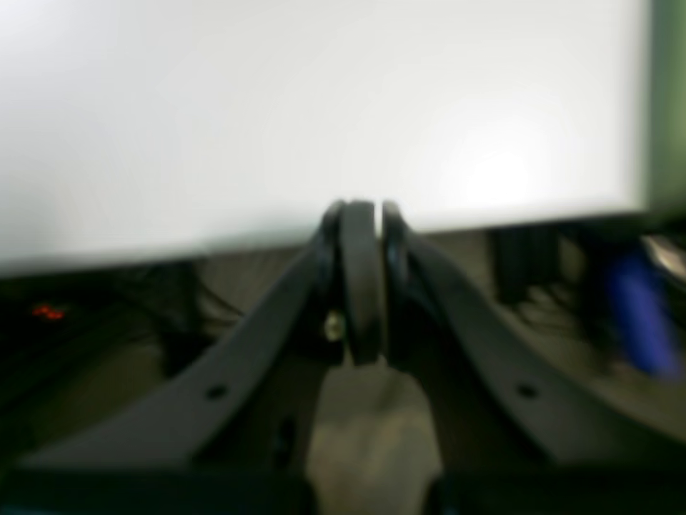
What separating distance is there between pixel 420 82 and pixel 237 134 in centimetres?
6.7

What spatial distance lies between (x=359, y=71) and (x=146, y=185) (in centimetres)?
8.2

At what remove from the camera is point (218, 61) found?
5.24 inches

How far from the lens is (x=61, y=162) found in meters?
0.13

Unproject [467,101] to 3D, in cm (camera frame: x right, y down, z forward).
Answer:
(4.6, -5.8, 14.2)

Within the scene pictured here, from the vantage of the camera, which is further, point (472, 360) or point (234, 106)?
point (234, 106)

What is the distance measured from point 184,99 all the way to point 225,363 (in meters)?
0.10

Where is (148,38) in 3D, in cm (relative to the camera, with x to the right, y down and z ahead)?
(-6.2, -7.0, 13.1)

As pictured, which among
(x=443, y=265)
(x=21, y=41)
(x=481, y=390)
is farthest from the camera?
(x=21, y=41)

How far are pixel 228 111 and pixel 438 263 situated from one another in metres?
0.09

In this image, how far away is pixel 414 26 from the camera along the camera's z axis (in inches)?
5.37

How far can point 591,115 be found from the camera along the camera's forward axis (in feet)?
0.48

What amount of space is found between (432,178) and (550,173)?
48 millimetres

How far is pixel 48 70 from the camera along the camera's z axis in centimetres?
13.1

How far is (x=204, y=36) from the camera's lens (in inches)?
5.19

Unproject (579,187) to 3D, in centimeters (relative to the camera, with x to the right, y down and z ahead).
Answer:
(9.5, -2.8, 14.9)

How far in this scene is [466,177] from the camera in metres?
0.15

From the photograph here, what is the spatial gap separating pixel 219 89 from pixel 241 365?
10.3 centimetres

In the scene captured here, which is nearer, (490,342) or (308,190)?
(490,342)

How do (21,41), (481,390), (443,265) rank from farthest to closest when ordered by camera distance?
(21,41)
(443,265)
(481,390)

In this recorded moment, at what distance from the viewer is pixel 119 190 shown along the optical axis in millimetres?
136

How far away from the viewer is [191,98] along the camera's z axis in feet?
0.44

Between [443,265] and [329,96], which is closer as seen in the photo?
[443,265]
